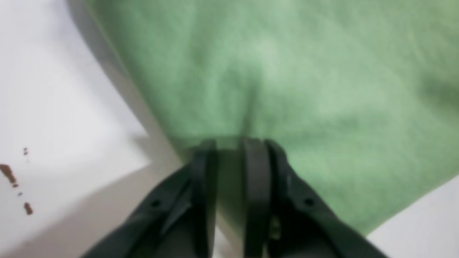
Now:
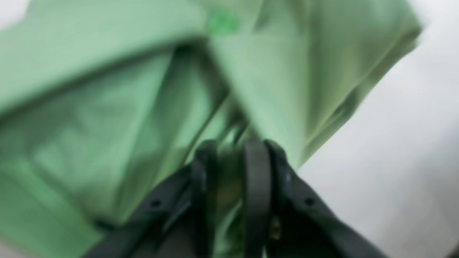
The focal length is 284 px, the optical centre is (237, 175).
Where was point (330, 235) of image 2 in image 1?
on the gripper
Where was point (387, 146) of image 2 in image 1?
out of view
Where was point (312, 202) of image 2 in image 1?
on the gripper
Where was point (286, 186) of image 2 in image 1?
on the gripper
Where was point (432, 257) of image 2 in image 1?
out of view
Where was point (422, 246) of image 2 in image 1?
out of view
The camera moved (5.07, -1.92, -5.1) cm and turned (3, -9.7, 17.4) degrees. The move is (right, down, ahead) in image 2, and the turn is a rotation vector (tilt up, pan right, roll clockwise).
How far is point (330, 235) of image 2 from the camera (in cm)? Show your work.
Same point in image 1: it moves with the camera, so can't triangulate
Depth by eye ≈ 7.0 cm
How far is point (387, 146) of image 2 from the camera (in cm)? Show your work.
Same point in image 1: out of view, so can't triangulate
Depth by eye ≈ 19.1 cm
